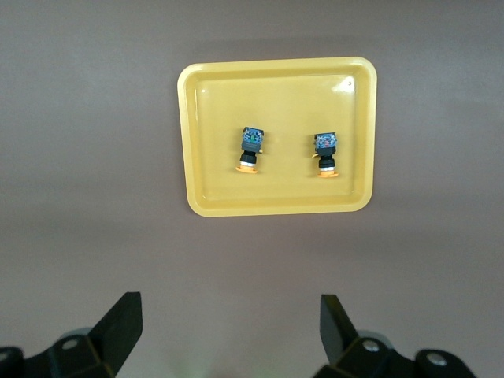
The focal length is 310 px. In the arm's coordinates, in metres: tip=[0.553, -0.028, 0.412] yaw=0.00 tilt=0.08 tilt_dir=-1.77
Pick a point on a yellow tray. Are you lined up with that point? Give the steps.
Yellow tray: pixel (294, 98)
Where the gripper would land: (249, 179)
Error right in the picture ≈ 0.082 m
Error up in the picture ≈ 0.144 m
Picture right, in the arm's axes = (cos(yaw), sin(yaw)) = (cos(0.00), sin(0.00)) = (1.000, 0.000)
Picture up, in the arm's axes = (-sin(yaw), cos(yaw)) = (0.000, 1.000)
Move = error right × picture right + error up × picture up = 0.082 × (1.000, 0.000) + 0.144 × (0.000, 1.000) = (0.082, 0.144) m
New position = tip + move = (0.553, -0.028) + (0.082, 0.144) = (0.635, 0.116) m
Length of the move = √(0.082² + 0.144²) = 0.166 m
Lined up (within 0.02 m)? 0.166 ≥ 0.02, so no
